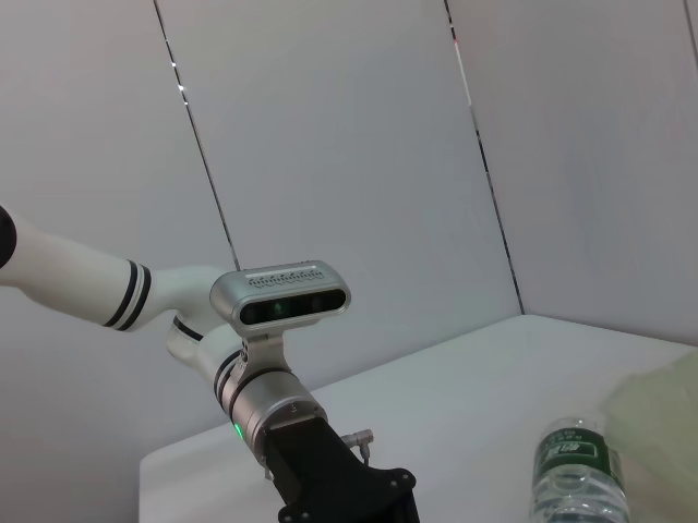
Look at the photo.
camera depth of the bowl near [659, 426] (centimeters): 49.5
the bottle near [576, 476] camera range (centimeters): 41.0
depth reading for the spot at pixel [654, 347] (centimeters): 75.3
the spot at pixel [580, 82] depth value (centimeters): 76.7
